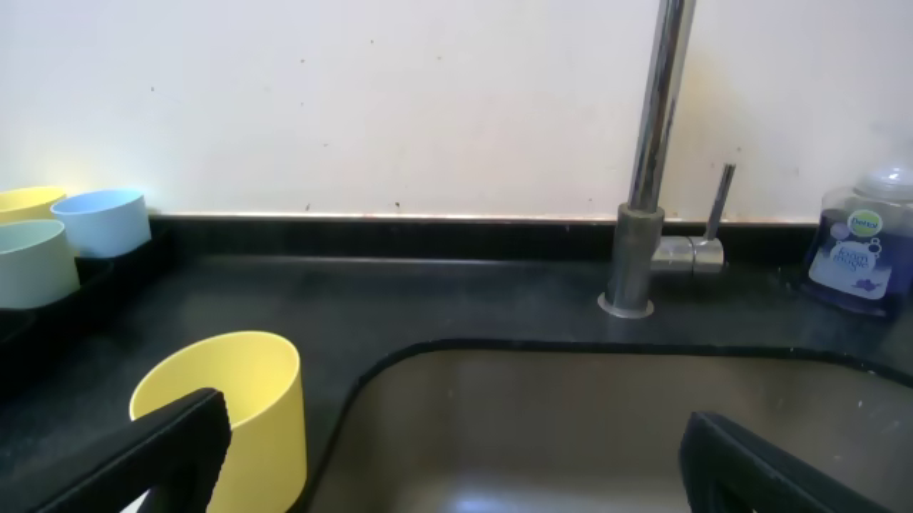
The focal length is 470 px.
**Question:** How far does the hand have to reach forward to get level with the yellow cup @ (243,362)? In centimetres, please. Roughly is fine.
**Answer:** 14 cm

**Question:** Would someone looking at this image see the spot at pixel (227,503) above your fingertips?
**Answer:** no

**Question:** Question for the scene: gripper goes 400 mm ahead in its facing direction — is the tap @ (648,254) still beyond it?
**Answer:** no

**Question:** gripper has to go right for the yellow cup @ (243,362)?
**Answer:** no

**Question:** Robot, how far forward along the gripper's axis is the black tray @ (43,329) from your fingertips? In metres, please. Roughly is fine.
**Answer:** 0.21 m

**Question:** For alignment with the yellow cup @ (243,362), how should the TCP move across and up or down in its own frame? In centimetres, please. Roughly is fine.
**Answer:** 13 cm to the left and 10 cm down

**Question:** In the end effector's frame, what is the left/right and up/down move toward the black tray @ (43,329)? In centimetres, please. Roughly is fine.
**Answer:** 31 cm to the left and 13 cm down

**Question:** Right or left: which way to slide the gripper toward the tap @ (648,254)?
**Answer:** right

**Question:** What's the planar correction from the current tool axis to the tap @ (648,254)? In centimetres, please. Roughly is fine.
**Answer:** 15 cm to the right and 10 cm down

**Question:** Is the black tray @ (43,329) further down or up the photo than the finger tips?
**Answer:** up

